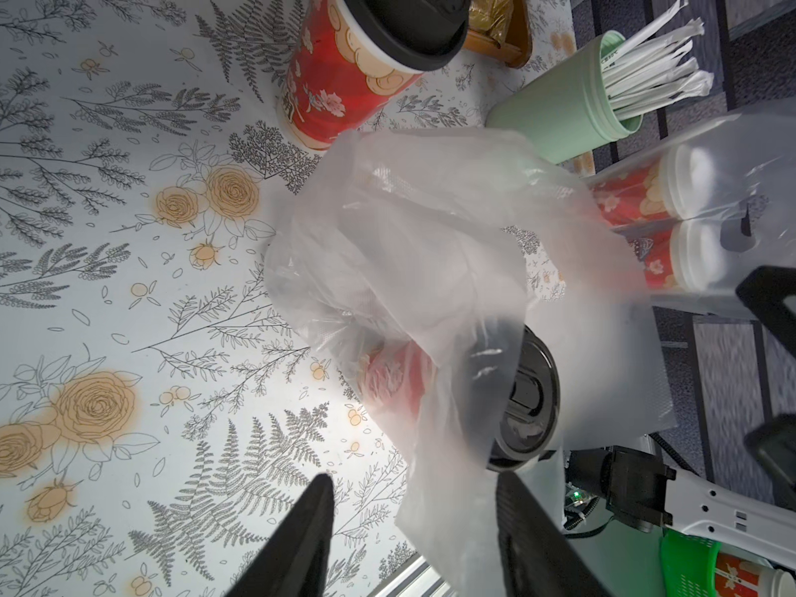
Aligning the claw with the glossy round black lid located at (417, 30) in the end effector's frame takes 0.4 cm right and 12.6 cm up.
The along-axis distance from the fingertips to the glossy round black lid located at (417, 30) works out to 15.3 cm.
